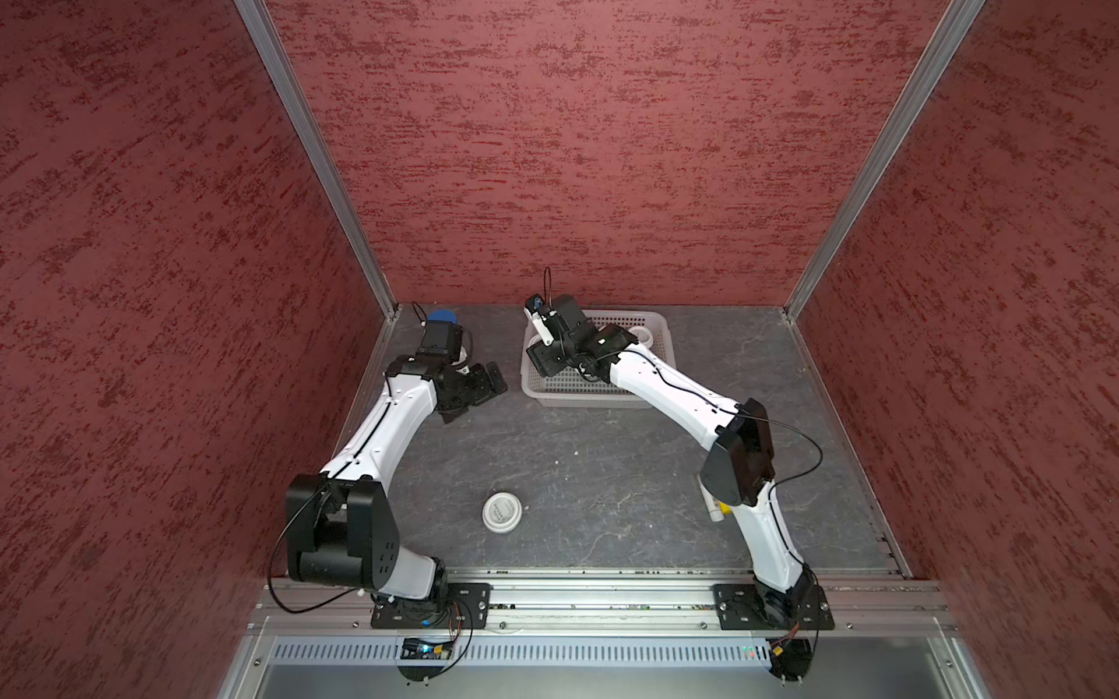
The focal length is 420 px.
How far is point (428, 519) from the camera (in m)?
0.854
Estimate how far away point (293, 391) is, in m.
0.846
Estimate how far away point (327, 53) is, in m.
0.776
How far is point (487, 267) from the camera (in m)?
1.158
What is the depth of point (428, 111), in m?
0.847
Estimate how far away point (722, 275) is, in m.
1.188
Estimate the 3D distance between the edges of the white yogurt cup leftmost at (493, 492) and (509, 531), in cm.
7.6
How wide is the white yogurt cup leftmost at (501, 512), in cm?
7.6
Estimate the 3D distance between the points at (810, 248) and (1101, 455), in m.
0.700
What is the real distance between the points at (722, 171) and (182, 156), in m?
0.961
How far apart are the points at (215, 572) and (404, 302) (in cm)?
77.1
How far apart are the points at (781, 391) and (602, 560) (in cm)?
61.0
